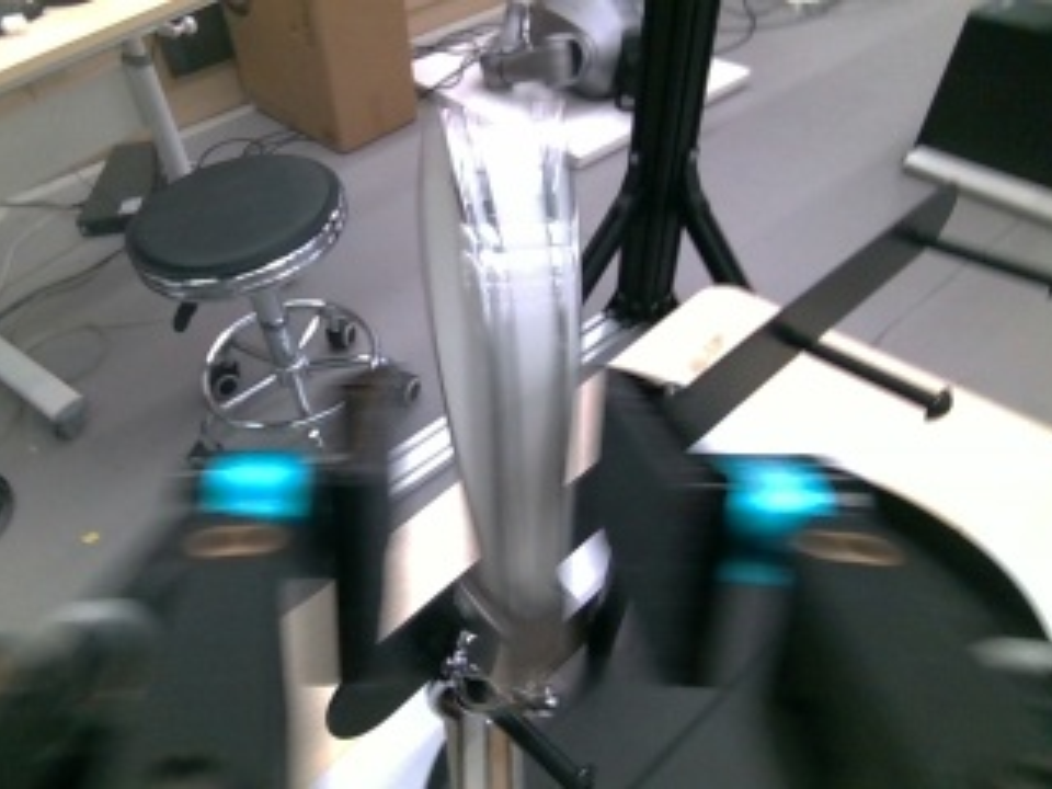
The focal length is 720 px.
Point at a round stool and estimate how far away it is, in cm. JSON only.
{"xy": [231, 231], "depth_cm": 96.9}
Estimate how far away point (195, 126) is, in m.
2.29
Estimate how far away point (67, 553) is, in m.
1.16
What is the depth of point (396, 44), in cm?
198.4
